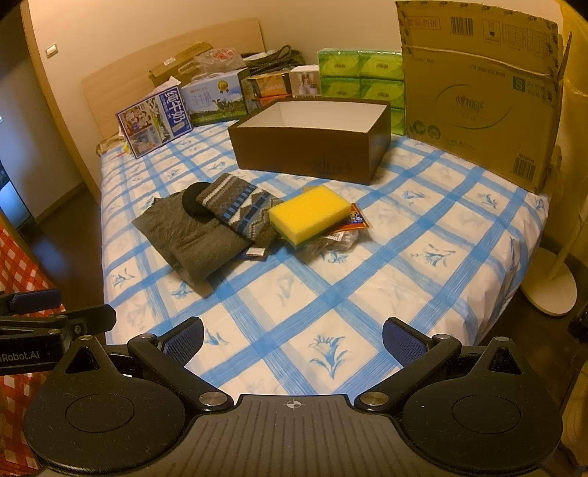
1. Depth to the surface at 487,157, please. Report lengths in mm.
Approximately 500 mm.
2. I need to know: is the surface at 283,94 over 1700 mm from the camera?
No.
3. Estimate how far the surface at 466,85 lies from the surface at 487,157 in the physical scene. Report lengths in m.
Approximately 0.178 m.
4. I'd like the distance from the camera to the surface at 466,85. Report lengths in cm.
Approximately 43.5 cm.
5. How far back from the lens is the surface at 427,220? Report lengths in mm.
Approximately 443 mm.
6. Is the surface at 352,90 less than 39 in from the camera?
Yes.
